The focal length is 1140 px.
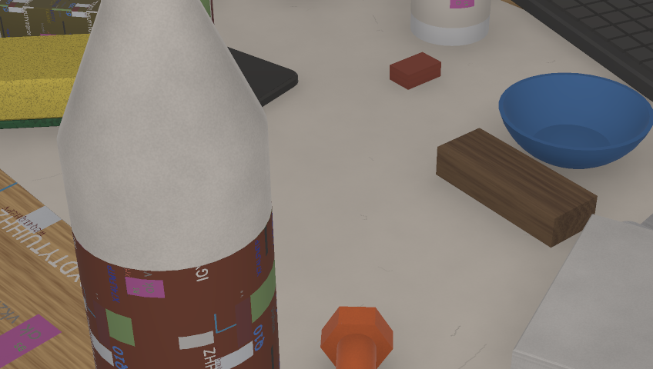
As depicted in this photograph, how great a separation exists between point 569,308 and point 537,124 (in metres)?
0.222

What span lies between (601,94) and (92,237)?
449 millimetres

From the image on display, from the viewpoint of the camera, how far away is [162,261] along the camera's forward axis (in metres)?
0.400

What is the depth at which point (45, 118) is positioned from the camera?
77.2 centimetres

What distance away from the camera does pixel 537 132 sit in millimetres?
753

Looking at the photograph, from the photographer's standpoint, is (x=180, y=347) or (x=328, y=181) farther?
(x=328, y=181)

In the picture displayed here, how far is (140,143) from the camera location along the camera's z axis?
38.0 centimetres

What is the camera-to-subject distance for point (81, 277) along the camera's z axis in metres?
0.432

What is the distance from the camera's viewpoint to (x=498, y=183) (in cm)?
67.4

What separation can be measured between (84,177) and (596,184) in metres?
0.406

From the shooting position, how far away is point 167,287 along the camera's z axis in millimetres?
407

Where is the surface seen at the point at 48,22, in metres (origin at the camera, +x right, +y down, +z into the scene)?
(-0.211, -0.123, 0.868)

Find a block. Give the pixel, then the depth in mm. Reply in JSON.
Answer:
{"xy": [516, 186], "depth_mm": 671}

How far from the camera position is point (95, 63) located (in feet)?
1.254

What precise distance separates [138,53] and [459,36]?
51.8cm

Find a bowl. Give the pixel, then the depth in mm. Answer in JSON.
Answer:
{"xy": [575, 118], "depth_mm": 762}

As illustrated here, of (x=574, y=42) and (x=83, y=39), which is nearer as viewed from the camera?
(x=83, y=39)

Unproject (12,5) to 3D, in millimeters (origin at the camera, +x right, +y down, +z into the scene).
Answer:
(-238, -136, 867)

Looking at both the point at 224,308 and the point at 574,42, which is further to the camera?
the point at 574,42
